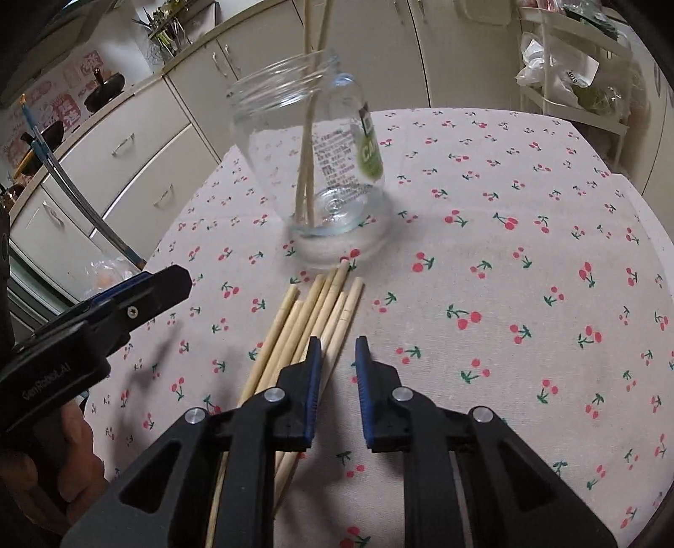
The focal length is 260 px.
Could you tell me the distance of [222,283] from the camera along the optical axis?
0.573ft

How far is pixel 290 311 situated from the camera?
14.5 cm

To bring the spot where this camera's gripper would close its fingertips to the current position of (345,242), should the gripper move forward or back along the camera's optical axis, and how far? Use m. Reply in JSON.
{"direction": "forward", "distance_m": 0.034}

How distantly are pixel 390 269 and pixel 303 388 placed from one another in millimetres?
83

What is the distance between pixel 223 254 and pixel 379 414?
17.2cm

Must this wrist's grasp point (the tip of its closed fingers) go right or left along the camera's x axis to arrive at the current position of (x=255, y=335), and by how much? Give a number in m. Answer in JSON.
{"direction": "left", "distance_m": 0.049}

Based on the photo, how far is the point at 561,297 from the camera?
99mm

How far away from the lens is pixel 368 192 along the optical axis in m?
0.142

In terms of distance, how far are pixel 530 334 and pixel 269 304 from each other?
14.5 centimetres

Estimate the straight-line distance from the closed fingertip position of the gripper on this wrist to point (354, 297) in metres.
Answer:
0.030

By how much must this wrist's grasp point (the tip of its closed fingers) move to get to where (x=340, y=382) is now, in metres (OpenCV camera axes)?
(0.000, 0.010, -0.015)

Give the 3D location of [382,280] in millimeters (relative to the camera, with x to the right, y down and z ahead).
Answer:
(24, -1, 139)

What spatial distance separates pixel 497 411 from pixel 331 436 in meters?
0.074

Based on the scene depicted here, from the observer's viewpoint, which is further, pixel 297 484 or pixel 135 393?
pixel 135 393

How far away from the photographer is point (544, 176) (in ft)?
0.467

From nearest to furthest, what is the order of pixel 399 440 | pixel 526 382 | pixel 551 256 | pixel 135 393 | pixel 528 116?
pixel 399 440, pixel 526 382, pixel 551 256, pixel 135 393, pixel 528 116

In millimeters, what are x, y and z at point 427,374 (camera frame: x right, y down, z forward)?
(39, 41, 105)

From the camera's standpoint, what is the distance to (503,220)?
0.135m

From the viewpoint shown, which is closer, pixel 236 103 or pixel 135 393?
pixel 236 103

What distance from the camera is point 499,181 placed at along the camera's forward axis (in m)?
0.153

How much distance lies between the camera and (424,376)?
10.5cm

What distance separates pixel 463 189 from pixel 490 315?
0.097m

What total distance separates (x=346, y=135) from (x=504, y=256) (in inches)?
4.17

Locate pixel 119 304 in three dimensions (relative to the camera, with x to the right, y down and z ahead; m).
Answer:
(-0.078, 0.008, 0.067)

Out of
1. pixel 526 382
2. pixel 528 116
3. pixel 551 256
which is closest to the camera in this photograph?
pixel 526 382

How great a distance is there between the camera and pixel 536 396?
0.081 m
